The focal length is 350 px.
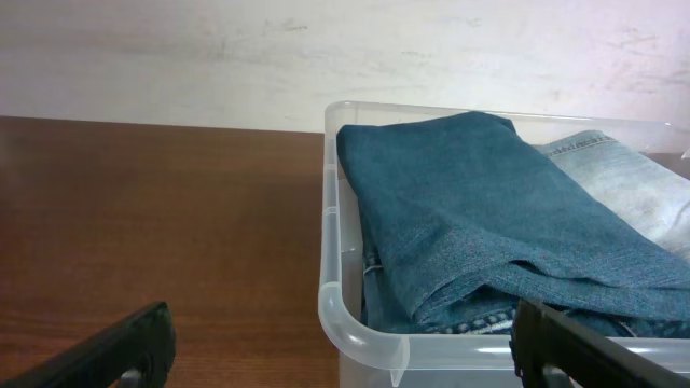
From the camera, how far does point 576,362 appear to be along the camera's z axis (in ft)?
0.231

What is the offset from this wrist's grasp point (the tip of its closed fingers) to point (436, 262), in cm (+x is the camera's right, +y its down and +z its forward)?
(4.7, 0.1, 8.3)

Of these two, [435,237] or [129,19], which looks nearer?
[435,237]

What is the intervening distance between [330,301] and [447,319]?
0.075 m

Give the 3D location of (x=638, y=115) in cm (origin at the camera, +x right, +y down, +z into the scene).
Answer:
(53.9, -14.6, 63.6)

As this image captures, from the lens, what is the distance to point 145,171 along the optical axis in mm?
468

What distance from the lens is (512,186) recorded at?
0.853 ft

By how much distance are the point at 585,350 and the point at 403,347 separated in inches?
2.79

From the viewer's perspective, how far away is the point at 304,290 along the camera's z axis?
12.54 inches

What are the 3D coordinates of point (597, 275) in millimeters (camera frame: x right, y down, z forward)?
(132, 42, 181)

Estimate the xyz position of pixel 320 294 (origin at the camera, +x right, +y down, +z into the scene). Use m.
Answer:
(-0.010, 0.042, 0.146)

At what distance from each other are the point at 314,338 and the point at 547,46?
0.580 metres

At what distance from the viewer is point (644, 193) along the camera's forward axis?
0.991 ft

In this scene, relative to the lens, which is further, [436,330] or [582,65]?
[582,65]

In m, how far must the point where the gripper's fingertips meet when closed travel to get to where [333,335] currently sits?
0.045

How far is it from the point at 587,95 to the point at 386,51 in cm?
36.9

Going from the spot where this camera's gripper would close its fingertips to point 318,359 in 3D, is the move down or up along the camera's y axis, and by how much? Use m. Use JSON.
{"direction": "down", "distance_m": 0.091}

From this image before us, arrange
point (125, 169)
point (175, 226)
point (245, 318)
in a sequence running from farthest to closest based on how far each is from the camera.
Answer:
point (125, 169)
point (175, 226)
point (245, 318)

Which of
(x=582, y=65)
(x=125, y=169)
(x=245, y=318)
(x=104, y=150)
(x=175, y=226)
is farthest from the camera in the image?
(x=582, y=65)

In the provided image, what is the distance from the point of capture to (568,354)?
7.3cm

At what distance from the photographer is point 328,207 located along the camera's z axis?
0.197m

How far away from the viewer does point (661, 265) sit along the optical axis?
19.0cm

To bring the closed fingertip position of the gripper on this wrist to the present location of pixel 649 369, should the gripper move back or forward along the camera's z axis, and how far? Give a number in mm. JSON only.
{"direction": "back", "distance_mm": 36}

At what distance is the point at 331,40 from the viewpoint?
1.797 ft

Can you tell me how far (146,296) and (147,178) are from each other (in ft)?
0.692

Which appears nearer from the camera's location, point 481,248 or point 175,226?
point 481,248

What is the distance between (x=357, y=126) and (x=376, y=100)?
12.55 inches
